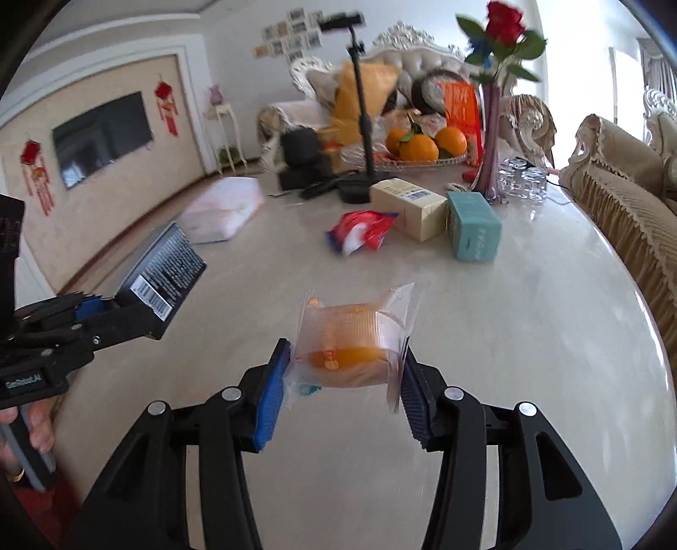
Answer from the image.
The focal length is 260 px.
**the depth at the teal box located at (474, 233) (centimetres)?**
about 23.5 centimetres

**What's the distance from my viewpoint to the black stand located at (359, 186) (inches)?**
about 16.3 inches

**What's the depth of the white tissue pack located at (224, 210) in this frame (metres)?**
about 0.350 metres

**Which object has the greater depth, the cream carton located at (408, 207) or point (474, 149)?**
point (474, 149)

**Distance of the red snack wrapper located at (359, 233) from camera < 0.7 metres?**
yes

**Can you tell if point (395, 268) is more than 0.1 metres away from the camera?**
yes

